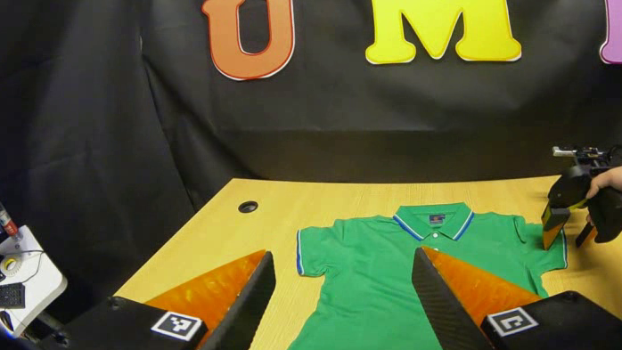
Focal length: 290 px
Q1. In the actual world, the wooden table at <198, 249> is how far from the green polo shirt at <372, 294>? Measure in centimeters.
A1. 39.6 centimeters

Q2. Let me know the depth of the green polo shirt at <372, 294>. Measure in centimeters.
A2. 42.1 centimeters

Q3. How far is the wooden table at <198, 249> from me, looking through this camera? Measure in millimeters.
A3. 601 millimeters

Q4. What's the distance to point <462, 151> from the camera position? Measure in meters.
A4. 0.594 meters

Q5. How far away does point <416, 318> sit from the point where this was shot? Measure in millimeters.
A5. 354 millimeters

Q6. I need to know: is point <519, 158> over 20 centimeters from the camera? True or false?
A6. true

